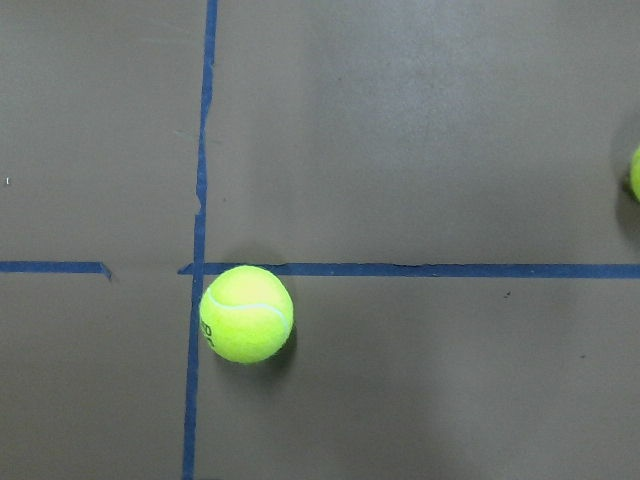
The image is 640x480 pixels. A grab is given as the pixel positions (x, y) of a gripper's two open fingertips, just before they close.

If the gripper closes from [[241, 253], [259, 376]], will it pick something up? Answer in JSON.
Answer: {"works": true}

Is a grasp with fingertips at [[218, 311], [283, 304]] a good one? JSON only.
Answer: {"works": false, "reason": "too_narrow"}

